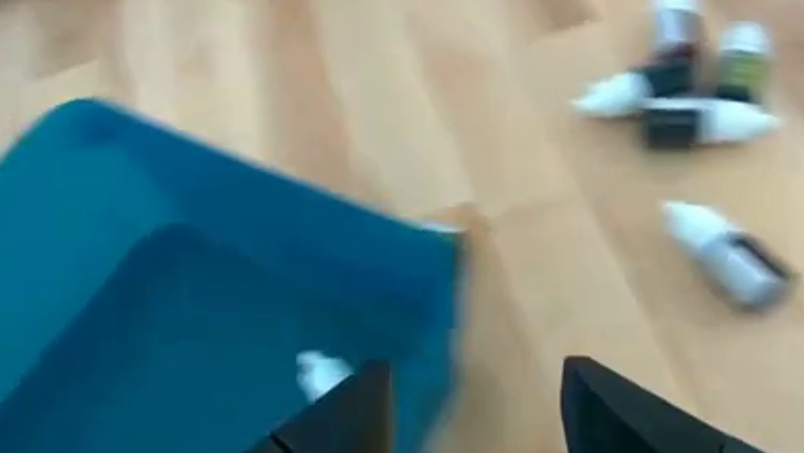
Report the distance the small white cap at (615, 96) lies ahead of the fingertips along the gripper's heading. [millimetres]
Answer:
In the pointing direction, the distance still to close between the jaws and the small white cap at (615, 96) is 168 millimetres.
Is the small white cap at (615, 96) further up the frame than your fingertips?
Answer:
Yes.
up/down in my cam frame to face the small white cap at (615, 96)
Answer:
In the wrist camera image, pointing straight at the small white cap at (615, 96) requires the gripper to move up.
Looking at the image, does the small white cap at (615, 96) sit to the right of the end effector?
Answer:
Yes
